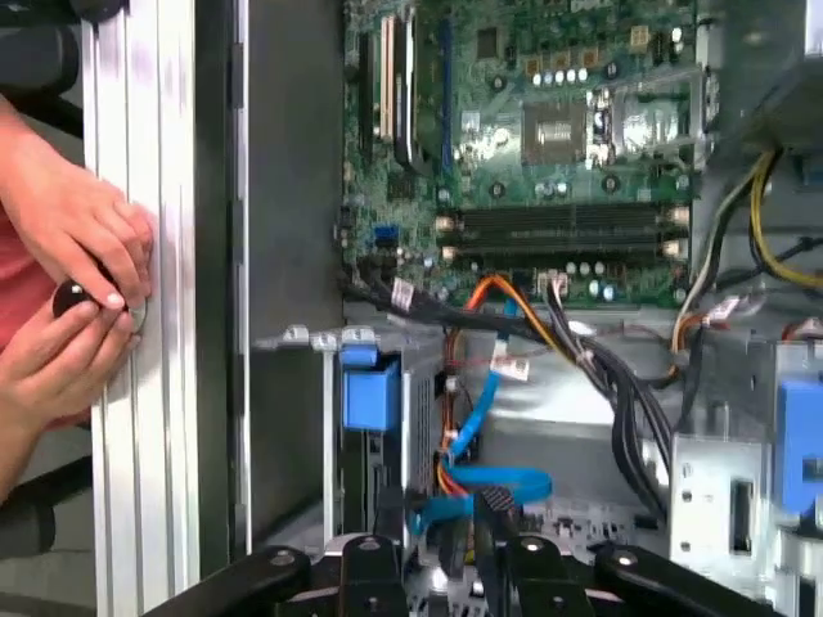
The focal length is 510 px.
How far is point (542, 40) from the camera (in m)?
0.348
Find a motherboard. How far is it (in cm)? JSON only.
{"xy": [524, 134], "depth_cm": 35.3}
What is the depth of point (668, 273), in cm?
32.8
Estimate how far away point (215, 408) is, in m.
0.252
